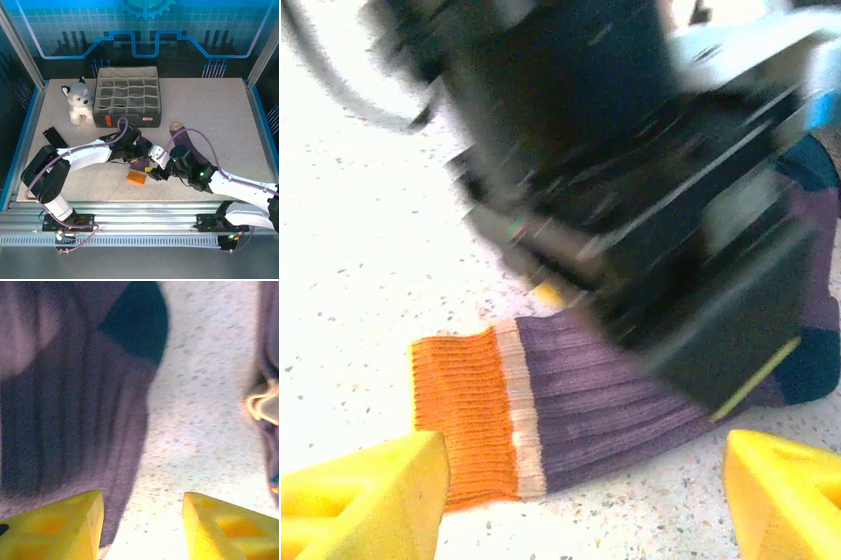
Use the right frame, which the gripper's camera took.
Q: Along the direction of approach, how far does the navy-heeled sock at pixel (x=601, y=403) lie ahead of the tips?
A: around 9.9 centimetres
